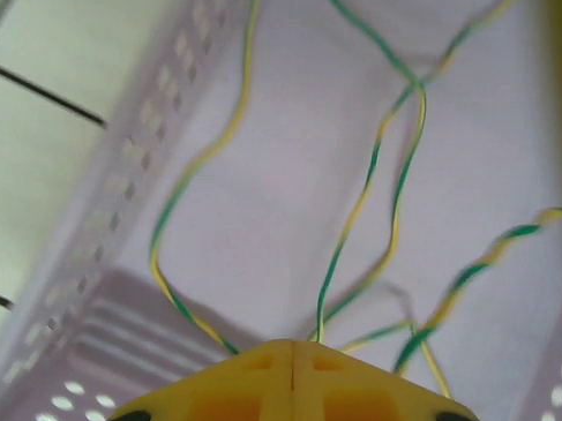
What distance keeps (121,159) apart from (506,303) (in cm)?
21.8

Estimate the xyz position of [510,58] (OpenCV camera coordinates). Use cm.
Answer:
(13.4, -8.9, 26.0)

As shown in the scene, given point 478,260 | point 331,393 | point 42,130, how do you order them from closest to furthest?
point 331,393 < point 42,130 < point 478,260

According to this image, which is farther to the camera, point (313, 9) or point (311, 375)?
point (313, 9)

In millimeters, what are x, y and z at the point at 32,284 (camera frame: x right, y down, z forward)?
(-82, 24, 152)

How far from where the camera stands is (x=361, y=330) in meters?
0.246

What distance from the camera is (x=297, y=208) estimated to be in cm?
24.2

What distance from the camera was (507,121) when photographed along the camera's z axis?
0.259 metres

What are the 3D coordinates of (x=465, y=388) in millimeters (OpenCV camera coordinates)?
(103, 99, 254)

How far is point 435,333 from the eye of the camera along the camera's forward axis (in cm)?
25.1

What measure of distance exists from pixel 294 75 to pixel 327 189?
64mm

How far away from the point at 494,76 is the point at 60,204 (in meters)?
0.247

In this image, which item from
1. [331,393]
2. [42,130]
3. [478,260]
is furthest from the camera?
[478,260]

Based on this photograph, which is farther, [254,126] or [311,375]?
[254,126]

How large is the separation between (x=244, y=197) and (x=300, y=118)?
0.171 ft

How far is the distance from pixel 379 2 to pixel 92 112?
166 mm

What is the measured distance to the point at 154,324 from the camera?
232 millimetres

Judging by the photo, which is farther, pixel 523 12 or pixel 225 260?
pixel 523 12

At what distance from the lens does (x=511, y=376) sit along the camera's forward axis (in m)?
0.258

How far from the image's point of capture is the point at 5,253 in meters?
0.224

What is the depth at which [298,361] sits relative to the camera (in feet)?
0.266

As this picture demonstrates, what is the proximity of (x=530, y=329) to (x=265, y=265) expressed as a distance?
0.156m

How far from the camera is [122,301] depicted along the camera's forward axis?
0.231m
